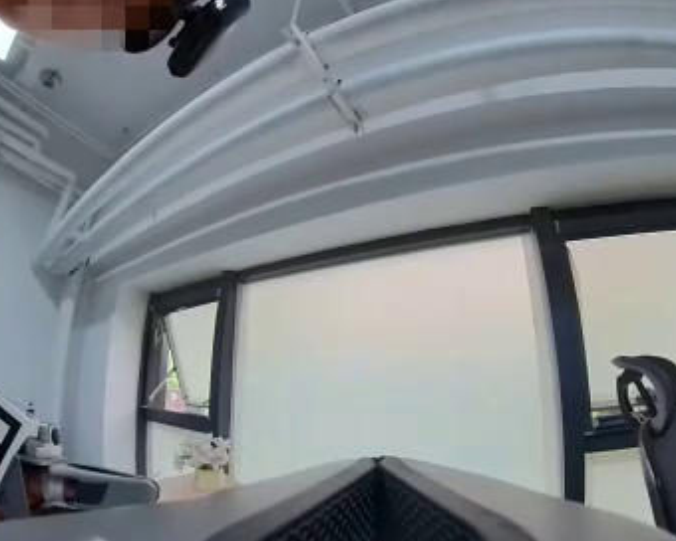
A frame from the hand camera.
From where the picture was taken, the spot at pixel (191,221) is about 1739 mm away.
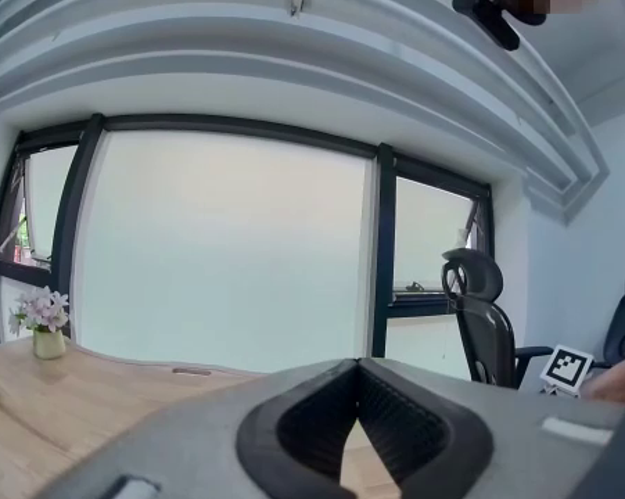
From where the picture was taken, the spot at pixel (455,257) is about 546 mm away.
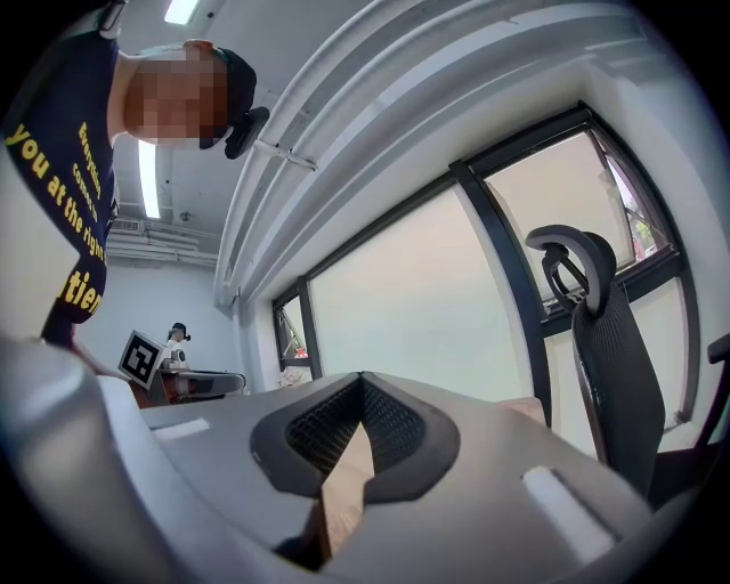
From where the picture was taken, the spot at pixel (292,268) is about 1554 mm away.
